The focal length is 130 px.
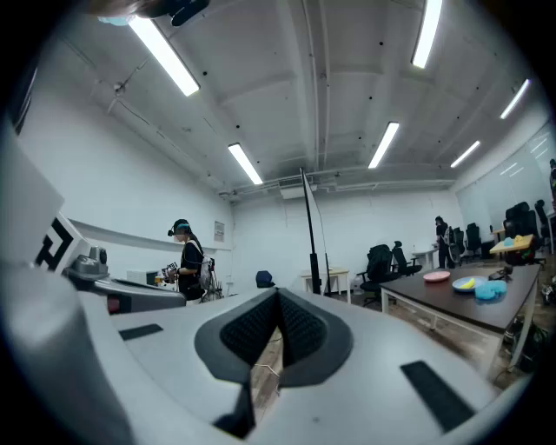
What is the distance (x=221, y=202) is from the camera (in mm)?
3839

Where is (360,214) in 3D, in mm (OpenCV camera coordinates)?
(2395, -274, 3515)

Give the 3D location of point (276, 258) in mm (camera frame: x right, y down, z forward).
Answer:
(-101, 1033, 3764)

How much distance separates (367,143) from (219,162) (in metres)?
3.883

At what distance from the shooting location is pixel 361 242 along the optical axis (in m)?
3.328

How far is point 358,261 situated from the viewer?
3231 millimetres

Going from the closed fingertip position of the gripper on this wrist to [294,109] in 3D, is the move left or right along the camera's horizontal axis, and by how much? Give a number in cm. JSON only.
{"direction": "right", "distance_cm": 27.3}

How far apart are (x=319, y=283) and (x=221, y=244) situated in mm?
3576

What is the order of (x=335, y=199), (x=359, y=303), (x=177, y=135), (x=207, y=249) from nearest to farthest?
(x=177, y=135) → (x=359, y=303) → (x=207, y=249) → (x=335, y=199)

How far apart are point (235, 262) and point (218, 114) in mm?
3881

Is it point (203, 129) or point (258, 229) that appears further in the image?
point (258, 229)

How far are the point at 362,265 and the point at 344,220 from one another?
138.2 centimetres

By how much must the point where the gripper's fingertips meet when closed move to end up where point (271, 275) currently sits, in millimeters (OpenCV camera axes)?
(-237, 1426, 3423)

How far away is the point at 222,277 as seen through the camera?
3465 millimetres

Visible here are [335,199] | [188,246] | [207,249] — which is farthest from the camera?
[335,199]

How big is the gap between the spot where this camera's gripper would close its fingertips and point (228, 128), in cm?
285.7

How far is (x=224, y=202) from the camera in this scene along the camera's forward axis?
401.3cm

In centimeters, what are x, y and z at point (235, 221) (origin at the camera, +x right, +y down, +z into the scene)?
(-151.8, -7.8, 434.8)

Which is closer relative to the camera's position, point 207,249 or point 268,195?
point 207,249

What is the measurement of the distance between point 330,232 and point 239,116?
352.9 centimetres

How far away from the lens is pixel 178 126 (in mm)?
1693

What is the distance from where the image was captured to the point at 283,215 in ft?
13.313

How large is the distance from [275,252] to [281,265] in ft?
1.381

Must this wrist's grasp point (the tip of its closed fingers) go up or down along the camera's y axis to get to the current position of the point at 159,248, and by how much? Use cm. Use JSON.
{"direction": "down", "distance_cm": 39.6}

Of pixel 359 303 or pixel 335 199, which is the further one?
pixel 335 199

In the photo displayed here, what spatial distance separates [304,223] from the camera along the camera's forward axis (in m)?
3.852

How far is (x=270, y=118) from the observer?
2.073 m
